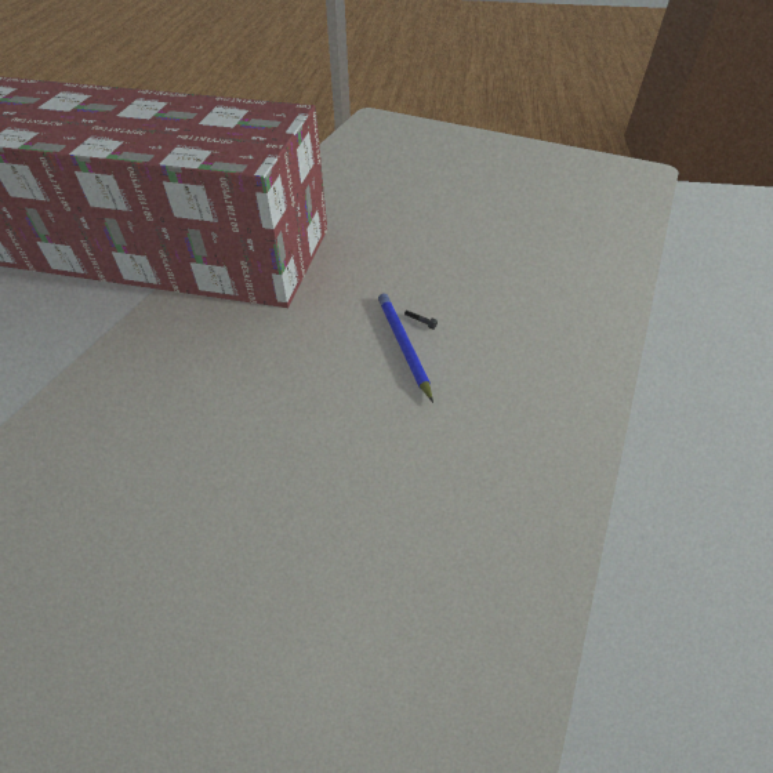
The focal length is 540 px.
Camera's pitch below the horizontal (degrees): 49
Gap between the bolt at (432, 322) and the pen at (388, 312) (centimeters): 0.5
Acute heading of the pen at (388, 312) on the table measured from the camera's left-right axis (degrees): 72
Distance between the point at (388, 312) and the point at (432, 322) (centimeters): 3.0
